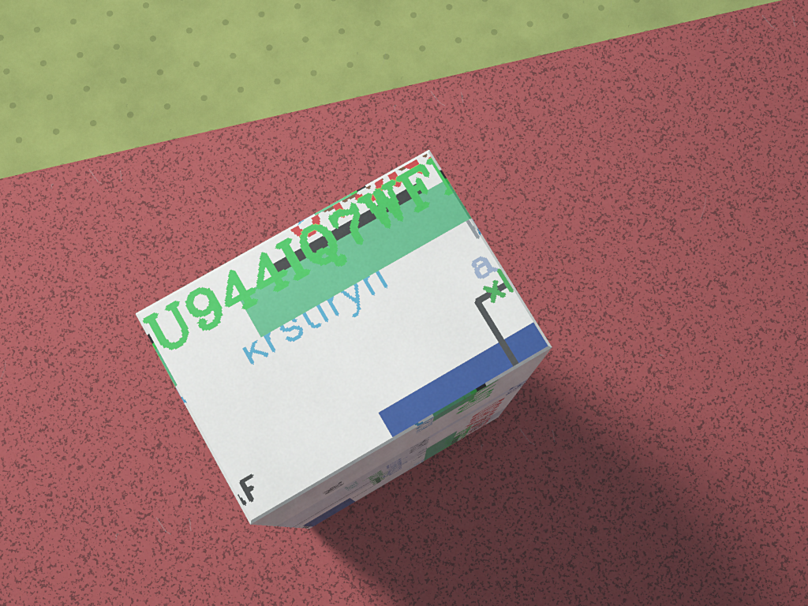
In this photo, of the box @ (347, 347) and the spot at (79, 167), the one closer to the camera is the box @ (347, 347).
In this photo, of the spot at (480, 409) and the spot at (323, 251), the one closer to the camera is the spot at (323, 251).
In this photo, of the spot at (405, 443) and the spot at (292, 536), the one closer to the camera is the spot at (405, 443).
